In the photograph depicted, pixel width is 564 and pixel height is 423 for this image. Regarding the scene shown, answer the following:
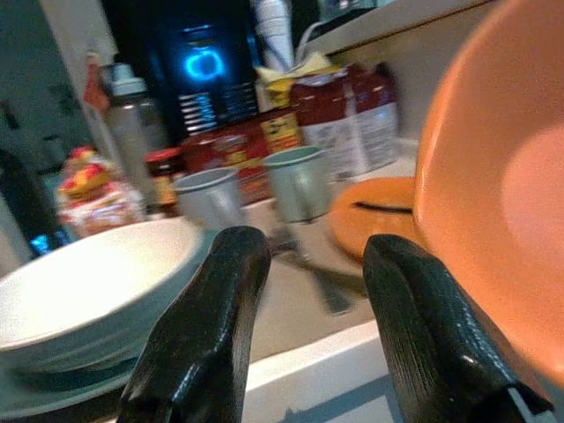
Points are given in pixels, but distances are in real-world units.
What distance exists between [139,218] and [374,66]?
459mm

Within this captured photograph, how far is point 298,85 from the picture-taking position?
579 millimetres

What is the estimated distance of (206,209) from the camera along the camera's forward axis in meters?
0.416

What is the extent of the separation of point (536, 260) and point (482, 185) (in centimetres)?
4.3

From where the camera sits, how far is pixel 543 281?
15.9cm

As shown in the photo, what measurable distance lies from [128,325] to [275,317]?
0.360 ft

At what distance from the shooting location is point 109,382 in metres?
0.211

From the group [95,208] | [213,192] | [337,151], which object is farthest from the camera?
[337,151]

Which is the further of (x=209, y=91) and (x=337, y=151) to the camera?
(x=209, y=91)

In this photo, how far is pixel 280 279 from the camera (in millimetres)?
334

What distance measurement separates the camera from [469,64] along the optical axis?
178 mm

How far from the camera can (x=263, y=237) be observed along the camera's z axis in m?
0.094

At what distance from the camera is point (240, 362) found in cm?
7.0

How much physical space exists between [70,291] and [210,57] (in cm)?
53.2

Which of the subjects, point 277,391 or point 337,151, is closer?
point 277,391

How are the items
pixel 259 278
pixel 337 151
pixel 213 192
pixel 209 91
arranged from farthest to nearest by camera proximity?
pixel 209 91 > pixel 337 151 > pixel 213 192 > pixel 259 278

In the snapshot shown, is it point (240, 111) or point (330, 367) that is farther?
point (240, 111)

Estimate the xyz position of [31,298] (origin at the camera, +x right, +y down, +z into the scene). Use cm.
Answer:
(-20.2, 6.8, 28.4)

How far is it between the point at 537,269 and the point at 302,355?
0.144 metres

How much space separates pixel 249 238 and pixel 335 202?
1.179ft

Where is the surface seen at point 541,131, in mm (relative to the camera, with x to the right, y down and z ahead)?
(133, -42, 186)

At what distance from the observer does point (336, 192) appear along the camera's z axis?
1.692 feet

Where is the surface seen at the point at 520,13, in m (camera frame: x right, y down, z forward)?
(0.112, -0.095, 0.171)
